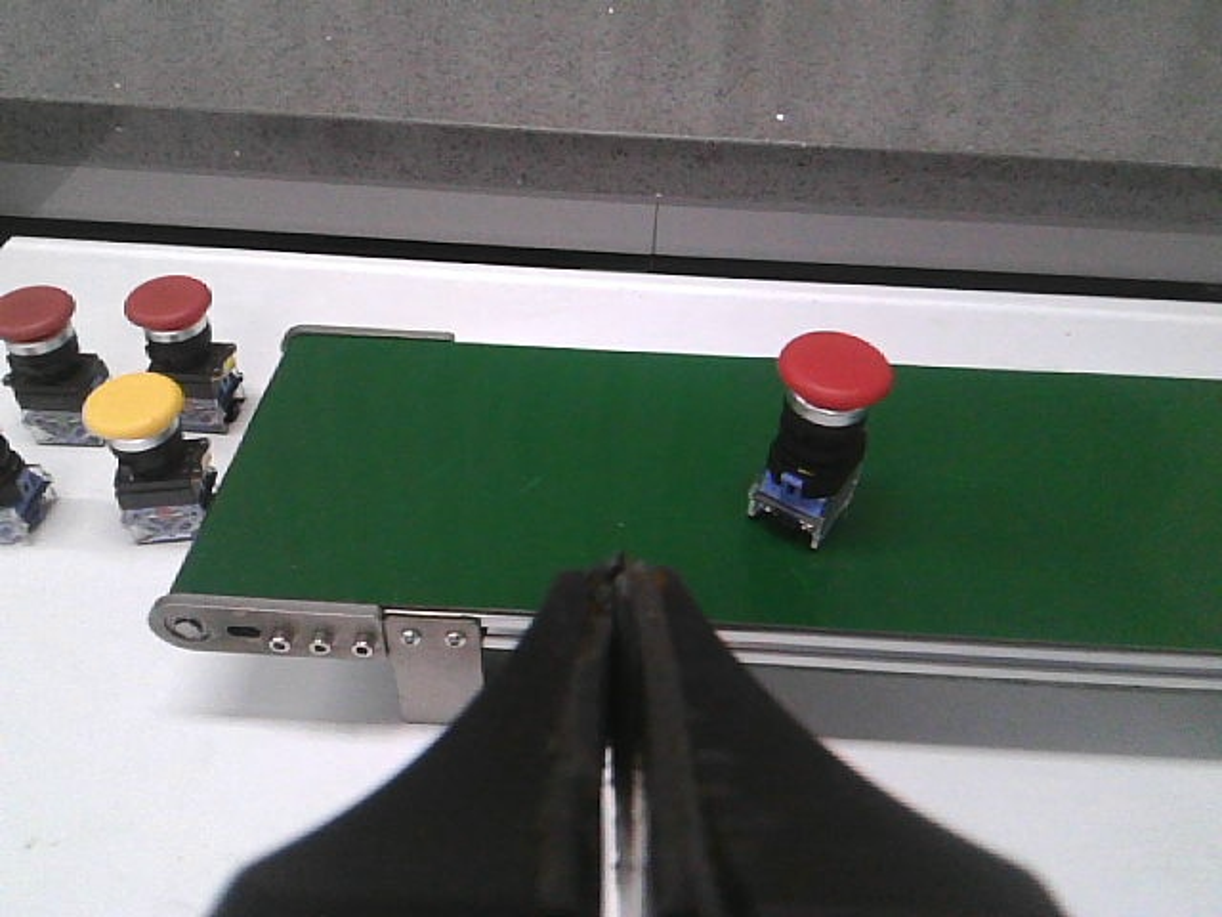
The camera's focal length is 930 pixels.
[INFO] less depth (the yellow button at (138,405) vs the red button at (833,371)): red button
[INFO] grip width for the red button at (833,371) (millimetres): 39
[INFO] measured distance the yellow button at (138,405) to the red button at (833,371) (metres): 0.28
